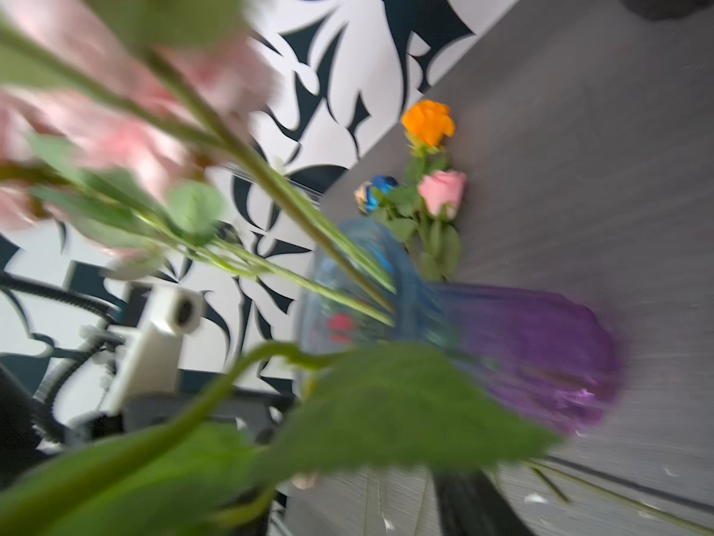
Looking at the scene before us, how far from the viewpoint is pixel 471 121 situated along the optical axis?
0.411 metres

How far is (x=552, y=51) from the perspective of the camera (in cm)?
32.9

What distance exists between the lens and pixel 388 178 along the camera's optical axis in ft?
1.576

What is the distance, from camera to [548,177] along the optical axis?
11.80 inches

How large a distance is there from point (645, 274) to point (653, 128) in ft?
0.364

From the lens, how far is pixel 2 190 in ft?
0.498

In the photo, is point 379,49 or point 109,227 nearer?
point 109,227

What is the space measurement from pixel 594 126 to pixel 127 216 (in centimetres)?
37.0

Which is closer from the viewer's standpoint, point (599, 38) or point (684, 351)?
point (684, 351)

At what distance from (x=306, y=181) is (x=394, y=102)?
1.081 feet

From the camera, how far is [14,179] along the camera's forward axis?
5.90 inches

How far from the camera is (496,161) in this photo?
0.361 metres

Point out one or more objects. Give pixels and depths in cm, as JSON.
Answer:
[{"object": "blue rose", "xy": [380, 184], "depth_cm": 47.7}]

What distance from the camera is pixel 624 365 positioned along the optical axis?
0.716 ft

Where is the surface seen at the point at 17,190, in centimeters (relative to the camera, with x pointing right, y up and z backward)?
(-17.2, 3.7, -15.3)

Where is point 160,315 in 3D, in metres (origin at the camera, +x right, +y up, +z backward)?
(-0.135, -0.030, -0.208)

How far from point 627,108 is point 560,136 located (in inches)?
2.04

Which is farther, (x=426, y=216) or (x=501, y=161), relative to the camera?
(x=426, y=216)
